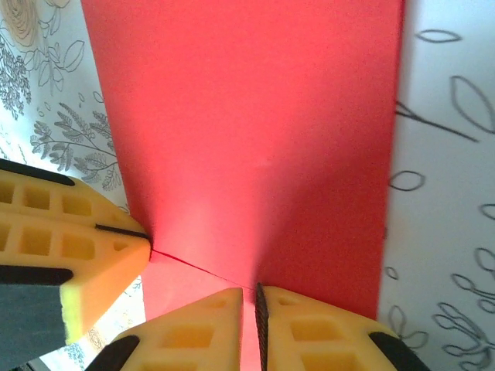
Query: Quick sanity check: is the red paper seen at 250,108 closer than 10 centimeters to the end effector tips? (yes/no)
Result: Yes.
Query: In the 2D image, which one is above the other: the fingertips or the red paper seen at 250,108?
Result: The red paper seen at 250,108.
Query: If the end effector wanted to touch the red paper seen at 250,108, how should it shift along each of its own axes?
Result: 0.1 centimeters left, then 5.7 centimeters up, then 0.9 centimeters forward.
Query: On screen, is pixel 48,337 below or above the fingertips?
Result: Below.
